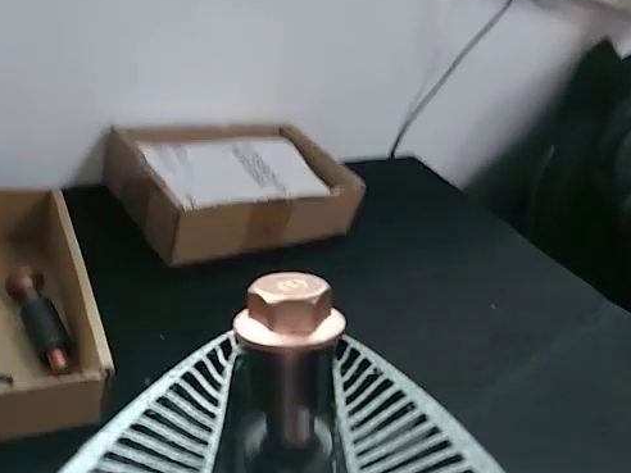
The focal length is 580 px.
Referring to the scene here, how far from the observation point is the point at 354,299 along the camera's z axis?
481 mm

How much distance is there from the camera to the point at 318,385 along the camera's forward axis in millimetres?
120

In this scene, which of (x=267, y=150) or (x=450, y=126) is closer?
(x=267, y=150)

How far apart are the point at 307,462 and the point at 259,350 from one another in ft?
0.10

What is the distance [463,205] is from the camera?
0.74 m

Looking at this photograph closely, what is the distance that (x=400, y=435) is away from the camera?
3.64 inches

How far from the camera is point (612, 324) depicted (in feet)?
2.00

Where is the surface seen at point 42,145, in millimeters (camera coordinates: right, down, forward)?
(-206, -69, 451)

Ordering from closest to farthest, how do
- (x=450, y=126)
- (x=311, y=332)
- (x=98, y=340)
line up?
1. (x=311, y=332)
2. (x=98, y=340)
3. (x=450, y=126)

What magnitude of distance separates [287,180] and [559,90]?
68.8 centimetres

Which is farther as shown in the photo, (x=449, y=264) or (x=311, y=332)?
(x=449, y=264)

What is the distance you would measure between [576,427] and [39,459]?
0.38 m

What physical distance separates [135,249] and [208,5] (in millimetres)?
206

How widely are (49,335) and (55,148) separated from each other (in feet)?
0.59

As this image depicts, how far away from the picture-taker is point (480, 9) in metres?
0.73

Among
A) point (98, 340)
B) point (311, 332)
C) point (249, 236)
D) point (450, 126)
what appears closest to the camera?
point (311, 332)

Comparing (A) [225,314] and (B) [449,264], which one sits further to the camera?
(B) [449,264]

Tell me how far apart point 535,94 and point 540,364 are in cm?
59.7

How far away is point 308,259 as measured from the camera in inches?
20.00

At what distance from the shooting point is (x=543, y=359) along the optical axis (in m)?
0.51

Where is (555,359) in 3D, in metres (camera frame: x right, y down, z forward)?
(0.216, 0.110, 0.516)

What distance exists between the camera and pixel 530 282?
62.4 cm

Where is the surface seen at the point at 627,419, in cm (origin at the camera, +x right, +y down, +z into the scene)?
(26.1, 15.4, 47.9)
